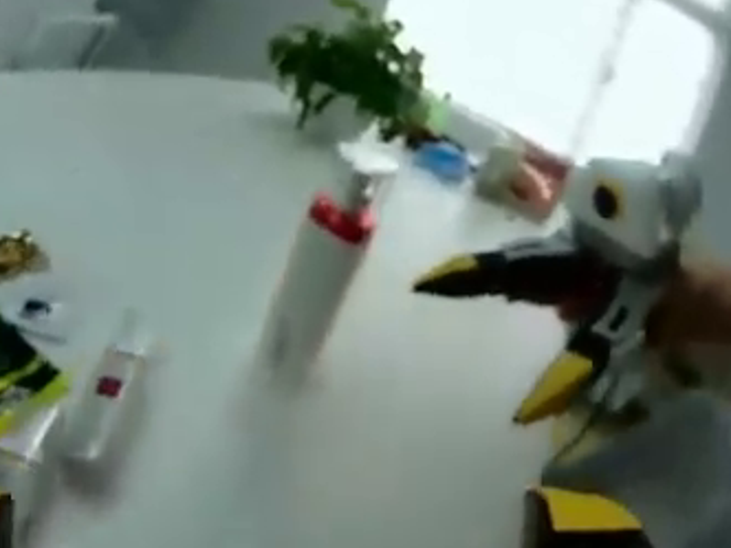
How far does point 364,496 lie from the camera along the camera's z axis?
27.1cm

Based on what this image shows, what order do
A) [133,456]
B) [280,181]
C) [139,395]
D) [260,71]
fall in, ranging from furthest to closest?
1. [260,71]
2. [280,181]
3. [139,395]
4. [133,456]

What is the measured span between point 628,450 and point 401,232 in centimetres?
47.1

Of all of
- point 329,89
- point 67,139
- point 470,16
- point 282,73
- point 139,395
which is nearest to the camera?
point 139,395

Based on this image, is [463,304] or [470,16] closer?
[463,304]

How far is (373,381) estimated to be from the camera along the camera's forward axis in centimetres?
37.4

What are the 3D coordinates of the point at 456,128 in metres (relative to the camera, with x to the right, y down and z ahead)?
(0.495, -0.744, 2.332)

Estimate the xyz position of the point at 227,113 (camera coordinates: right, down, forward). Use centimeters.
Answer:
(-29.9, -36.7, 98.3)

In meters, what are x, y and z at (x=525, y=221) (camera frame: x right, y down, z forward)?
(0.433, -0.140, 1.207)

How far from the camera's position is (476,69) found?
2.28 m

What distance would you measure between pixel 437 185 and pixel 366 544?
37.80 inches

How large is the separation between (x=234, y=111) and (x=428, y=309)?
29.30 inches

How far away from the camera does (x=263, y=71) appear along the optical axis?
8.749ft

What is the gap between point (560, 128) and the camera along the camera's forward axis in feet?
7.23

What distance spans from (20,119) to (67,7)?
7.947 ft

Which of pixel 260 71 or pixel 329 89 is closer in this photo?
pixel 329 89

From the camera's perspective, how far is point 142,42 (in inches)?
112.84

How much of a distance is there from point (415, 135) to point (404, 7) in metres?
1.36

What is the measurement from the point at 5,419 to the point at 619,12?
270.4 centimetres

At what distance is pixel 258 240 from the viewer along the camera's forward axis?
1.639ft

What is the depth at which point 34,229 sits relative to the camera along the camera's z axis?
1.140 feet

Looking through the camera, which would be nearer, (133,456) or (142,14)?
(133,456)

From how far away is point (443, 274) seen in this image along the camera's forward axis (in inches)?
12.27
